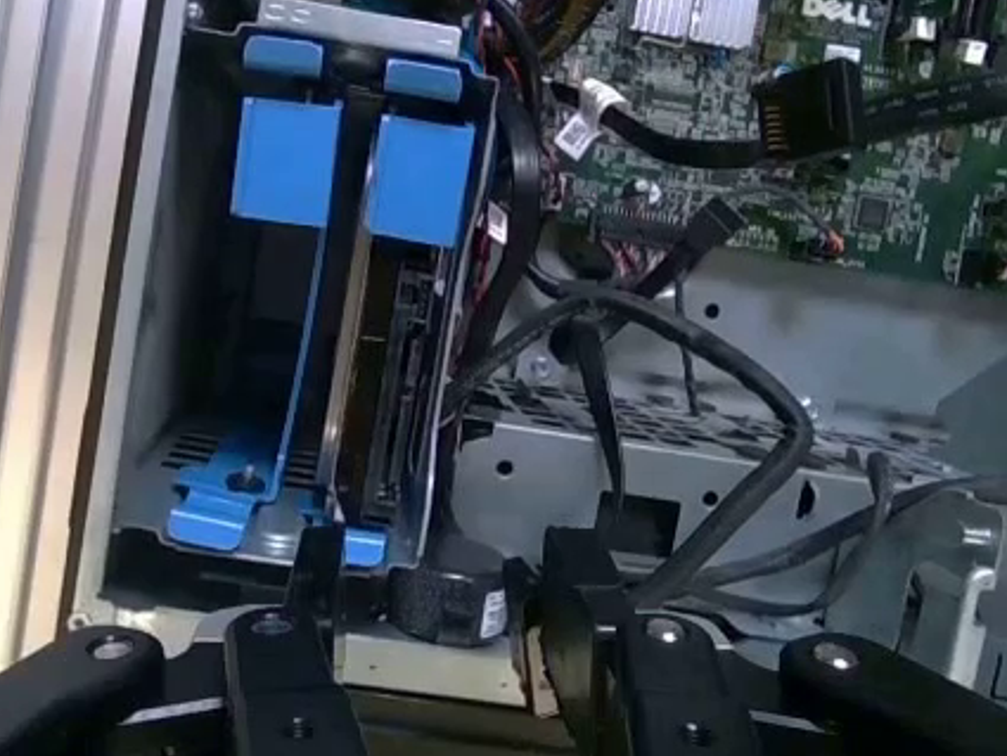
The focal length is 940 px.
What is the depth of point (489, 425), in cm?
26.8
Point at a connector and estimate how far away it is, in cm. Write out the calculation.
Location: (813, 103)
Opposite edges: (803, 66), (820, 154)
Apparent span = sqrt((820 - 803)^2 + (154 - 66)^2) = 90 px
Actual span: about 1.4 cm
Depth = focal length * actual span / apparent span = 940 * 1.4 / 90 = 14.6 cm
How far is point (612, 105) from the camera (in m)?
0.251
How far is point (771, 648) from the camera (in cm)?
25.2
